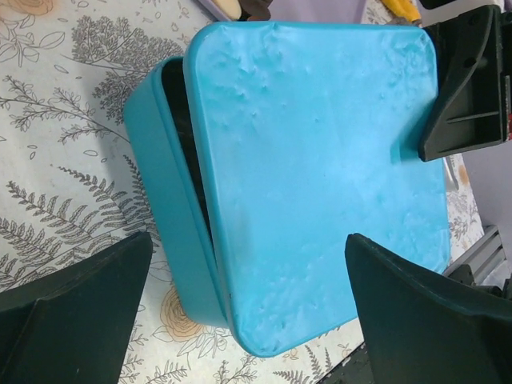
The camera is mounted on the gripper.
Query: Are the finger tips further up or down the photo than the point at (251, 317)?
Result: up
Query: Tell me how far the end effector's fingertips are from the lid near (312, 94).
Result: 10.0 centimetres
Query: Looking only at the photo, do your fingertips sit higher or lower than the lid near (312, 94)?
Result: lower
